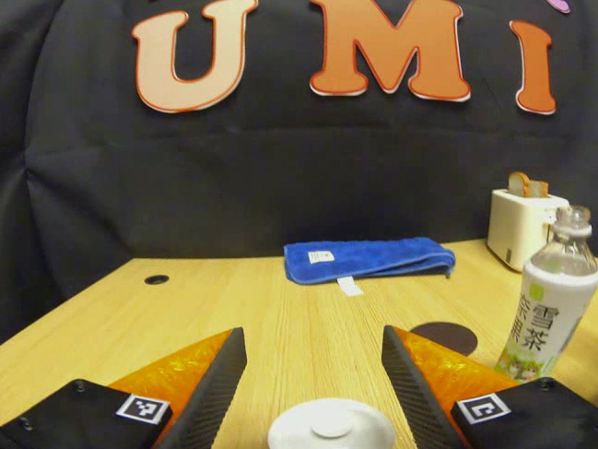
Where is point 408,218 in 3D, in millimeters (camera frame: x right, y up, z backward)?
(247, 15, -633)

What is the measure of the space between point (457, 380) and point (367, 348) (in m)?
0.285

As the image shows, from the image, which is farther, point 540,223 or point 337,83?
point 337,83

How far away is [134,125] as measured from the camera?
22.06 inches

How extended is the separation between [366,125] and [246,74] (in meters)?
0.284

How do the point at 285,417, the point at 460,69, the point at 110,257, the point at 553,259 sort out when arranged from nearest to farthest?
the point at 553,259 → the point at 285,417 → the point at 460,69 → the point at 110,257

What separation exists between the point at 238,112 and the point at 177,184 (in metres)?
0.231

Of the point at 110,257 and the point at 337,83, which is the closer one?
the point at 337,83

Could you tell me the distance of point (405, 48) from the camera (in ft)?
1.575

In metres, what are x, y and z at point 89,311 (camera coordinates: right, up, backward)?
(-0.374, -0.181, -0.409)

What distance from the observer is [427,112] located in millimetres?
529

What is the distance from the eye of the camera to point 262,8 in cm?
48.1

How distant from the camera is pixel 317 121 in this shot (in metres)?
0.572

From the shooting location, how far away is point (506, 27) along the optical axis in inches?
16.24

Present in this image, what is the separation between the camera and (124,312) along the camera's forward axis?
429mm

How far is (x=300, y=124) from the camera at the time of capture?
576mm

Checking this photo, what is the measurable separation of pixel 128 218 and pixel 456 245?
804 millimetres

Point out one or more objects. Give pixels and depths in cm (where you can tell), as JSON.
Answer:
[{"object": "wooden table", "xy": [108, 323], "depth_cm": 38.4}, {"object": "clear water bottle", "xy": [550, 305]}, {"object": "white teacup lid", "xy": [331, 441]}, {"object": "round dark coaster", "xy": [444, 337], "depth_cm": 33.5}, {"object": "folded blue towel", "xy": [366, 258], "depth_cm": 59.4}]
